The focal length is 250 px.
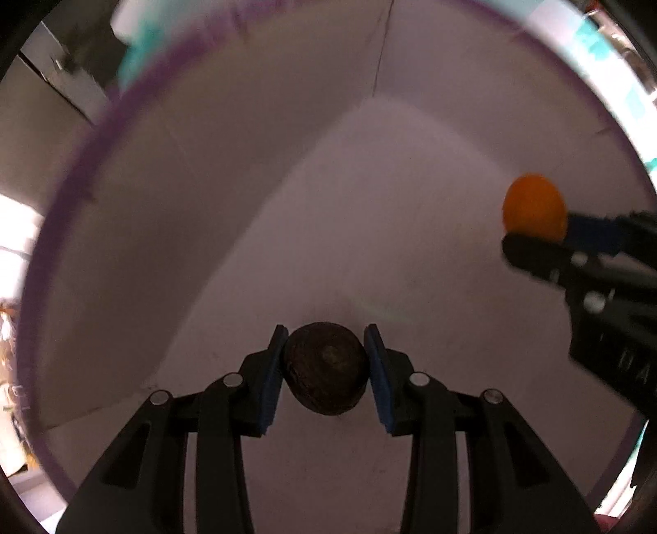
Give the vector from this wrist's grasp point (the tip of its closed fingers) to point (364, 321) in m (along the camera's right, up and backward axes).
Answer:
(0.022, 0.006, -0.019)

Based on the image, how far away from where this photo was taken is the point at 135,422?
4.7cm

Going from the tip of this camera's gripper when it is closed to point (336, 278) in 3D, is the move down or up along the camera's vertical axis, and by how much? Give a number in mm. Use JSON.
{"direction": "up", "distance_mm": 32}

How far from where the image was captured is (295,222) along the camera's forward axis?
15.8cm

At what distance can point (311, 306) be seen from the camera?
0.496 feet

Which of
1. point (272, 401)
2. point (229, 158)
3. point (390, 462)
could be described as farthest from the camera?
point (390, 462)

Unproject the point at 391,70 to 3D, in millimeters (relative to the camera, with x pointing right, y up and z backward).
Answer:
(45, 145, -134)

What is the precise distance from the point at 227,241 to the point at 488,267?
0.176 meters

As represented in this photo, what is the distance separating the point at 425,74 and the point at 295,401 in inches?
9.15

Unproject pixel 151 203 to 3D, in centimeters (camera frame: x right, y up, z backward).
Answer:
(-7.0, 2.7, -8.0)

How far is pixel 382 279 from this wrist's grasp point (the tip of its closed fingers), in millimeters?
51

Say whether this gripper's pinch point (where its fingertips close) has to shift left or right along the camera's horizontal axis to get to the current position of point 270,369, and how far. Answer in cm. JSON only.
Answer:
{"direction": "left", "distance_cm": 2.0}

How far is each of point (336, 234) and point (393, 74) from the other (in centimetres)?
12.8

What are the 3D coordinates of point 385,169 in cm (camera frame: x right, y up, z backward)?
(4.0, 7.3, -16.4)

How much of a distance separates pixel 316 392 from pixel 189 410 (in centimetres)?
4.7

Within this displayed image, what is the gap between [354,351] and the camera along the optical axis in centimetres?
9.8

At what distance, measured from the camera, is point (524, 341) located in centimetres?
14.7

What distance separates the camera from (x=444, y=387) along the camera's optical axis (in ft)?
0.220

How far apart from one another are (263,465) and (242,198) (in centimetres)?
17.7

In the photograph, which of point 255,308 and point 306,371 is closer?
point 306,371

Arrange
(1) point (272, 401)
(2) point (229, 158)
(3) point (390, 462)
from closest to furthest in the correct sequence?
(1) point (272, 401) → (2) point (229, 158) → (3) point (390, 462)

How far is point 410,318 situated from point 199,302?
0.135 metres

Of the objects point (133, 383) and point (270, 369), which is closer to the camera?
point (270, 369)

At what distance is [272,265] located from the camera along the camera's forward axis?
0.507 ft

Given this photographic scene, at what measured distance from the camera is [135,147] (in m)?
0.059

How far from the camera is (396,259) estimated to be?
15.5 centimetres

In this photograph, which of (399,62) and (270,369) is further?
(399,62)
